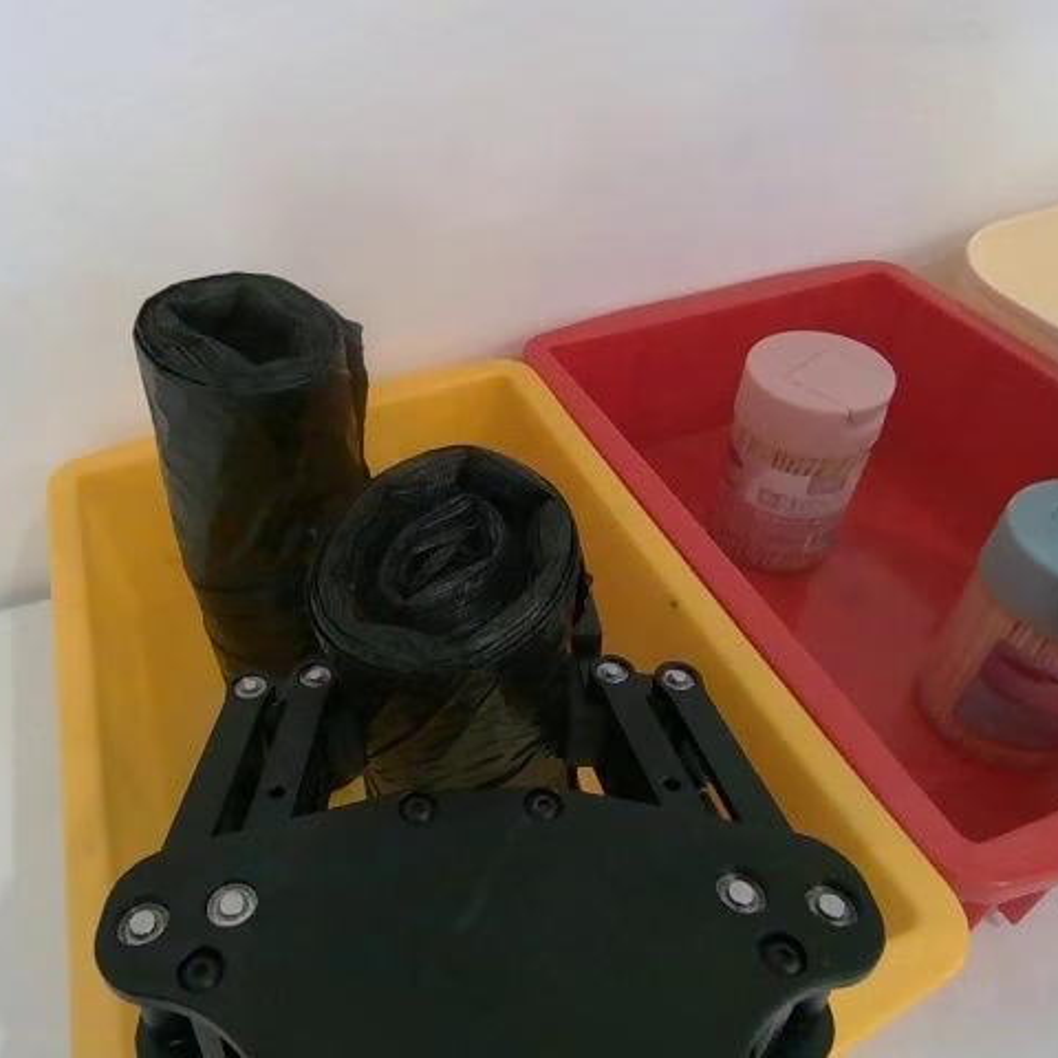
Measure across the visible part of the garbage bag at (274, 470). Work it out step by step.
Actual span ≈ 4.7 cm
Opposite edges: (166, 490), (361, 455)
Span in the image = sqrt((361 - 166)^2 + (490 - 455)^2) = 198 px
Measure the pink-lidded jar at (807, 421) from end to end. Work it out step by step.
Actual span ≈ 9.5 cm
Opposite edges: (766, 570), (832, 332)
Span in the image = sqrt((832 - 766)^2 + (570 - 332)^2) = 247 px
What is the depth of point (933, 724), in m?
0.294
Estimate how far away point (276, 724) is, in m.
0.146
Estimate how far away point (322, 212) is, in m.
0.289
